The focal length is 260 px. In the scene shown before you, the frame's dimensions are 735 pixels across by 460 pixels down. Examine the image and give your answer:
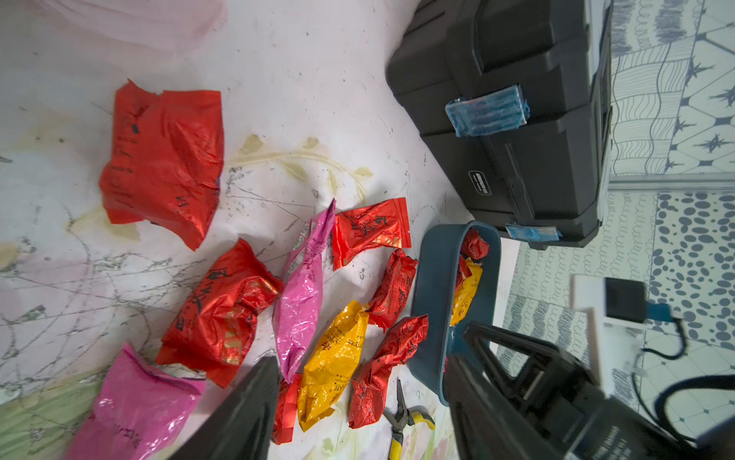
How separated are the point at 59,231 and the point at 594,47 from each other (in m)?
0.415

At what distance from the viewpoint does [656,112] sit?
20.00 inches

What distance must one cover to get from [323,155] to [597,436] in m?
0.314

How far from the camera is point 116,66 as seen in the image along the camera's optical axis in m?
0.155

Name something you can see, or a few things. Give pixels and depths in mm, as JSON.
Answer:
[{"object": "red sachet", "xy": [163, 160], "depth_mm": 146}]

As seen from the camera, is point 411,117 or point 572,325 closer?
point 411,117

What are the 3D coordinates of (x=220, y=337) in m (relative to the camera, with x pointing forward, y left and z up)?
(0.170, 0.094, -0.070)

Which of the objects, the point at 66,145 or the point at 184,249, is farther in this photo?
the point at 184,249

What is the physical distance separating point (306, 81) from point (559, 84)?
0.227 m

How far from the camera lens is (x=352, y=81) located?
0.278 metres

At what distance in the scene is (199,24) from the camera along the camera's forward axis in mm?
181

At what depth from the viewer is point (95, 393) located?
0.160 metres

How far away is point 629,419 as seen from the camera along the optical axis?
0.198 m

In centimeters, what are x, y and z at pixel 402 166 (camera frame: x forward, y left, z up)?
(34.8, -5.4, 7.3)

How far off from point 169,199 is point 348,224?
0.510 feet

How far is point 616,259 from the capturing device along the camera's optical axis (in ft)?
2.157

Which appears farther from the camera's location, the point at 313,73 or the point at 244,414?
the point at 313,73

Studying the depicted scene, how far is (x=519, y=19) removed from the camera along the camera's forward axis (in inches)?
7.98
